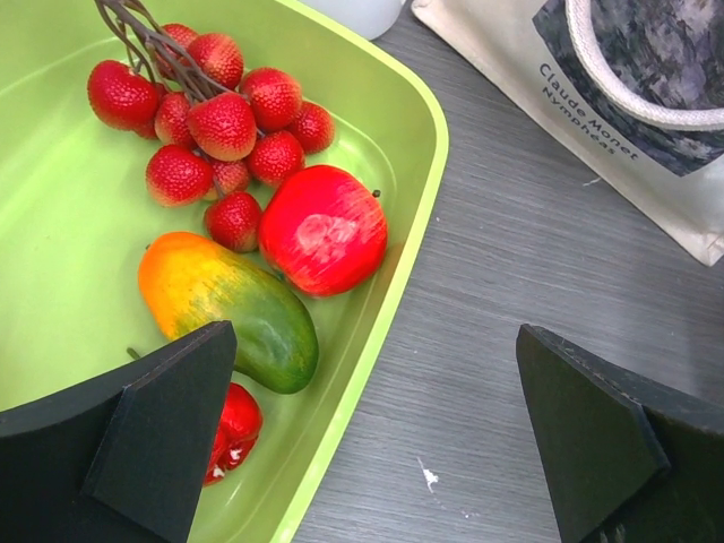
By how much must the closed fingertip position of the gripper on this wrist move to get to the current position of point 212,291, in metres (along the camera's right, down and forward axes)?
(-0.085, -0.008, 0.122)

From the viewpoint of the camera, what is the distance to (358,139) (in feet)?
1.246

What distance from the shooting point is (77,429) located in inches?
2.95

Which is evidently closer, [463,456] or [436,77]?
[463,456]

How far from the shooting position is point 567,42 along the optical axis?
0.345 m

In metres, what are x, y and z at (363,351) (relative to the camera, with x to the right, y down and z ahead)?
(0.001, 0.042, 0.255)

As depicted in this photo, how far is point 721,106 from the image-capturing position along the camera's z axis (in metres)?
0.269

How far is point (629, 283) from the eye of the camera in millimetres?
400

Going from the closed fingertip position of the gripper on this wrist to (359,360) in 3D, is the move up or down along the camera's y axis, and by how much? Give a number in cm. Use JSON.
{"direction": "down", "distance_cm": 2.7}

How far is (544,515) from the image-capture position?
325 mm

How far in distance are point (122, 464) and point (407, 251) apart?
20.9 cm

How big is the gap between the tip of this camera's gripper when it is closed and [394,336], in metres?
0.199

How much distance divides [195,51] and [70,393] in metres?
0.268

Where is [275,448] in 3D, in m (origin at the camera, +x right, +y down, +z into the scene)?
(-0.051, 0.106, 0.294)

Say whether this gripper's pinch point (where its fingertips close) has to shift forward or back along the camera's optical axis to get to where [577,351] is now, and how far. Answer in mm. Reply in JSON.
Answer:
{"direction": "back", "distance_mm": 36}

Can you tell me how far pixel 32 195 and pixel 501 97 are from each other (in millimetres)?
376

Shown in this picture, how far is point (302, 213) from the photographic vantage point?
282 mm

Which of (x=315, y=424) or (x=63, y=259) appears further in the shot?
(x=63, y=259)

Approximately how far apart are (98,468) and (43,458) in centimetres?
1.4

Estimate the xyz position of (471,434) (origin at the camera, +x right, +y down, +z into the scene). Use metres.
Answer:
(0.075, 0.113, 0.333)

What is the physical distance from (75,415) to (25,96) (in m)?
0.326

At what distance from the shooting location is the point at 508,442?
336mm

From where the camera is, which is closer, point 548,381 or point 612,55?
point 548,381

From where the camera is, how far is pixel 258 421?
0.270 meters

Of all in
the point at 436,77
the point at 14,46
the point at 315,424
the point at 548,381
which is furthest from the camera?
the point at 436,77

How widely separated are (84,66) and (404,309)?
28.2 centimetres

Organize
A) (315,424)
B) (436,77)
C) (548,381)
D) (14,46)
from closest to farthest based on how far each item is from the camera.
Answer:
(548,381) → (315,424) → (14,46) → (436,77)
